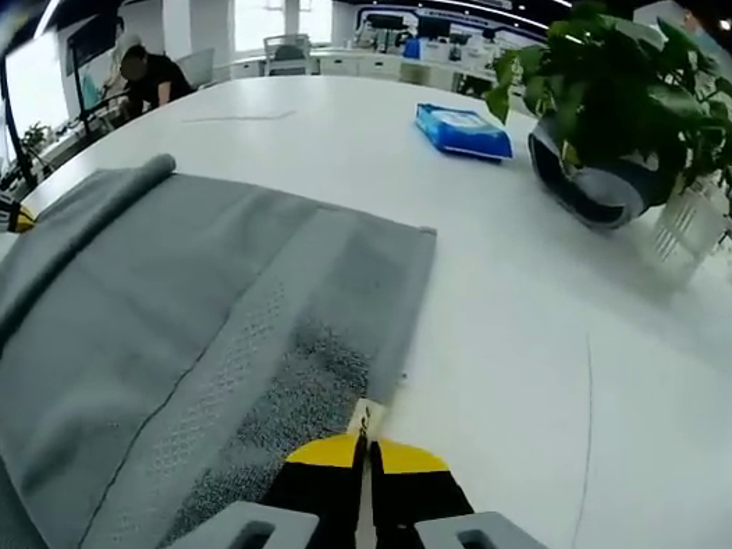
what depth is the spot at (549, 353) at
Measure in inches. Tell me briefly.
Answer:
The spot at (549, 353) has a depth from the camera of 6.0 inches.
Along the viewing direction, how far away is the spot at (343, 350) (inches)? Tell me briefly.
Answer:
Along the camera's viewing axis, the spot at (343, 350) is 5.4 inches out.
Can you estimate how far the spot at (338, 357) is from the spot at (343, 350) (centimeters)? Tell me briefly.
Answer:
Between the spot at (343, 350) and the spot at (338, 357), the distance is 0.4 centimeters.
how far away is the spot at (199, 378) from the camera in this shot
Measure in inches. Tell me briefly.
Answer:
The spot at (199, 378) is at a depth of 4.7 inches.
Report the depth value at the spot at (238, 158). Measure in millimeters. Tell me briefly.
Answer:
Measured from the camera, the spot at (238, 158) is 321 millimeters away.
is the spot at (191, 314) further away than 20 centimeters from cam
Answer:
No.
